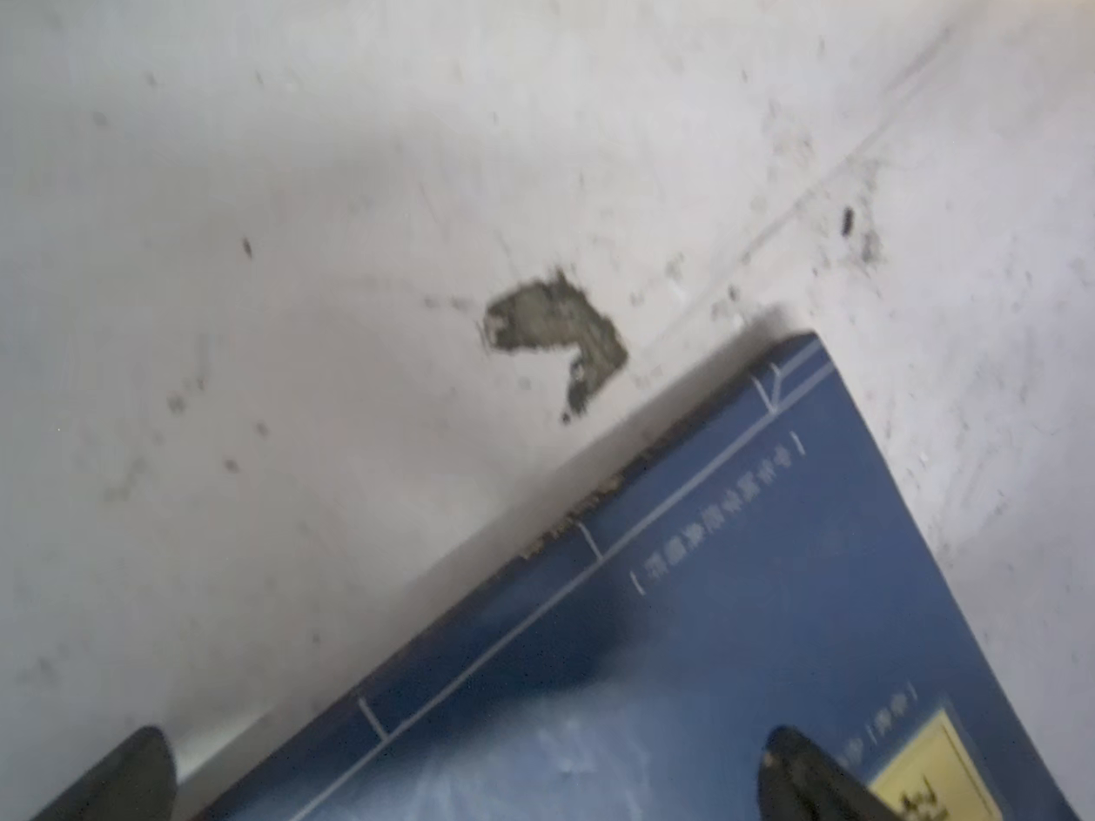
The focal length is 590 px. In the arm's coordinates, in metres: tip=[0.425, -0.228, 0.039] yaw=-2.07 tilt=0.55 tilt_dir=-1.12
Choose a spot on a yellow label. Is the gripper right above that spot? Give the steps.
Yellow label: at (930, 784)
Going straight down, the gripper lands at: (449, 742)
Gap right in the picture ≈ 0.111 m
Gap up in the picture ≈ -0.025 m
Picture right, in the arm's axes = (cos(yaw), sin(yaw)) = (cos(-2.07), sin(-2.07)) = (-0.479, -0.878)
Picture up, in the arm's axes = (-sin(yaw), cos(yaw)) = (0.878, -0.479)
Move = gap right · picture right + gap up · picture up = 0.111 · (-0.479, -0.878) + (-0.025) · (0.878, -0.479) = (-0.075, -0.085) m
Goal = tip + move = (0.425, -0.228) + (-0.075, -0.085) = (0.350, -0.313) m
Length of the move = √((-0.075)² + (-0.085)²) = 0.113 m
Lined up (within 0.02 m)? 0.113 ≥ 0.02, so no
